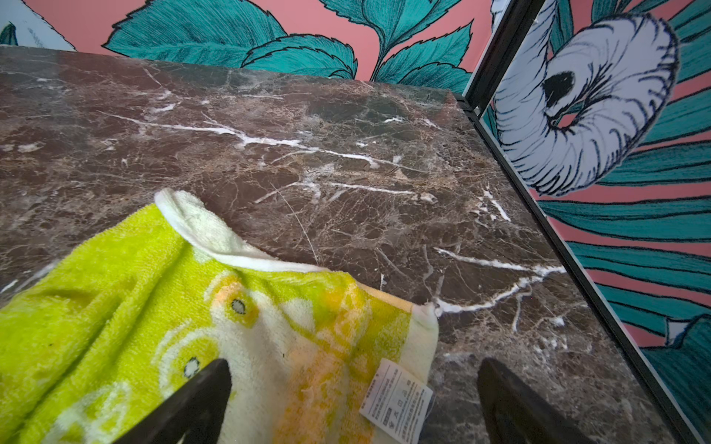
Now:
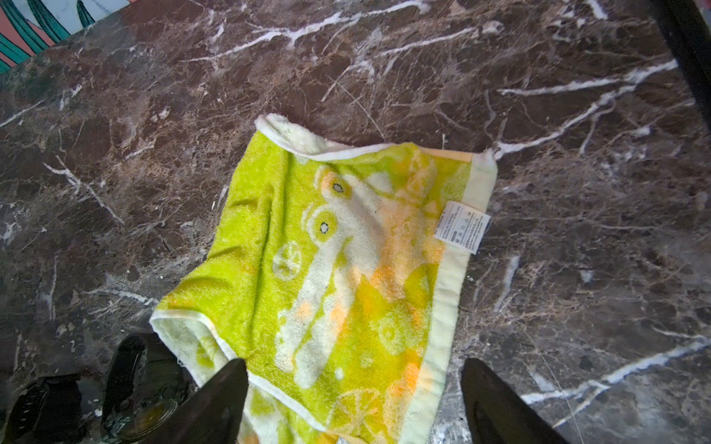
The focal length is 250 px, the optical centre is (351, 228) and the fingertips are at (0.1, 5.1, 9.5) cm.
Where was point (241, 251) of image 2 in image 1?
out of view
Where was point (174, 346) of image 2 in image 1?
out of view
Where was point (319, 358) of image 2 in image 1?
out of view
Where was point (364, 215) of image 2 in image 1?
[266, 357]
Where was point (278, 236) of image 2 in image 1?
[97, 368]
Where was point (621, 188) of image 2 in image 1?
[557, 379]
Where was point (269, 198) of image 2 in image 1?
[119, 296]
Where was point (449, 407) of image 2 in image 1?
out of view
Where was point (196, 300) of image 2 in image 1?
out of view
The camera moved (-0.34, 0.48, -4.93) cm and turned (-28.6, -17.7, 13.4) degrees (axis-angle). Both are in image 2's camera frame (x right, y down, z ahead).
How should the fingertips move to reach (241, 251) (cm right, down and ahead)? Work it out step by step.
Match in image 1: out of view, so can't triangulate
Estimated depth ≈ 22.3 cm
Right of the camera = (x − centre x) × depth / focal length = (241 − 351) × 22.3 / 250 = -9.8 cm
Down from the camera = (y − centre y) × depth / focal length = (251 − 228) × 22.3 / 250 = 2.1 cm
From the fingertips = (right, down, depth) − fingertips = (-9.8, 2.1, 22.3) − (0.1, 5.1, 9.5) = (-9.9, -3.0, 12.8) cm
Would the fingertips close on that exact spot? no
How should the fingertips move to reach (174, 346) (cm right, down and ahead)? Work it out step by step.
Match in image 1: out of view, so can't triangulate
Estimated depth ≈ 21.7 cm
Right of the camera ≈ -15.4 cm
Down from the camera ≈ 9.6 cm
From the fingertips = (right, down, depth) − fingertips = (-15.4, 9.6, 21.7) − (0.1, 5.1, 9.5) = (-15.5, 4.5, 12.2) cm
Would the fingertips close on that exact spot? no
